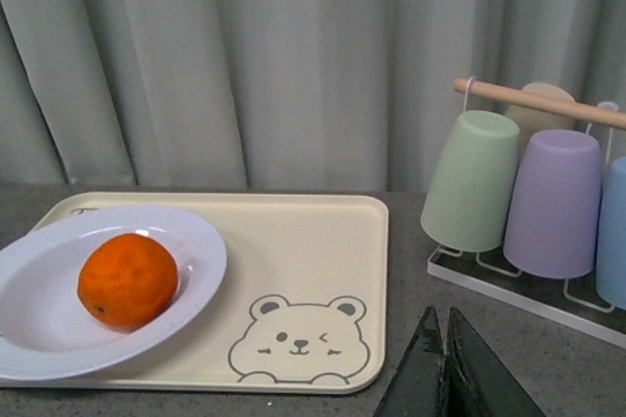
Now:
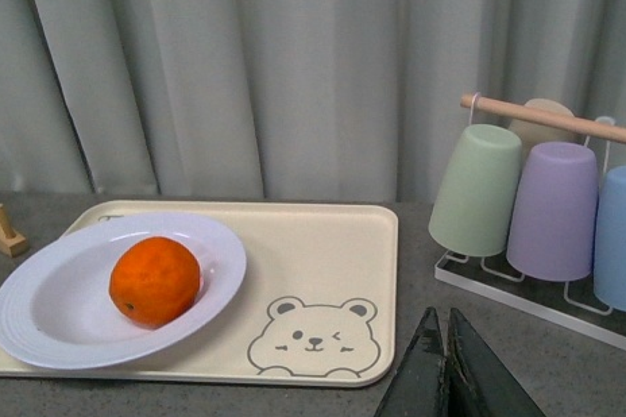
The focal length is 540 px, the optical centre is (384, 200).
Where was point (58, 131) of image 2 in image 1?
[26, 119]
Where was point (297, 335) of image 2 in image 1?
[281, 337]
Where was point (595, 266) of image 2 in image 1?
[598, 262]
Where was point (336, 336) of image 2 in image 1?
[323, 338]
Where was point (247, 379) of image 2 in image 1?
[227, 387]
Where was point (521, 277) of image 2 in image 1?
[518, 272]
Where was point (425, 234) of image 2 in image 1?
[417, 226]
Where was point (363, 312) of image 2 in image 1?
[352, 311]
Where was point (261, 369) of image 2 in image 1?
[242, 375]
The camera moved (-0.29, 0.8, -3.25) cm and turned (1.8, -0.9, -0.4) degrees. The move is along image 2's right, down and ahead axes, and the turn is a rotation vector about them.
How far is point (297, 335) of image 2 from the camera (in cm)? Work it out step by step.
Same point in image 1: (281, 337)
Lens distortion: small
Corrected for the turn = (281, 337) rotated by (-1.8, 0.9, 0.4) degrees = (288, 354)
Parallax in y = 354 - 335 = 19 px
Pixels from centre = 354 - 200 = 154 px
Depth = (focal length * move down - pixels from centre * move ahead) / parallax = (540 * 0.8 - 154 * (-3.25)) / 19 = (432 - (-500.5)) / 19 = 932.5 / 19 = 49.1 cm
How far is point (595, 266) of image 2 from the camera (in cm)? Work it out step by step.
Same point in image 1: (598, 262)
Lens distortion: small
Corrected for the turn = (598, 262) rotated by (-1.8, 0.9, 0.4) degrees = (608, 281)
Parallax in y = 281 - 266 = 15 px
Pixels from centre = 281 - 200 = 81 px
Depth = (focal length * move down - pixels from centre * move ahead) / parallax = (540 * 0.8 - 81 * (-3.25)) / 15 = (432 - (-263.25)) / 15 = 695.25 / 15 = 46.4 cm
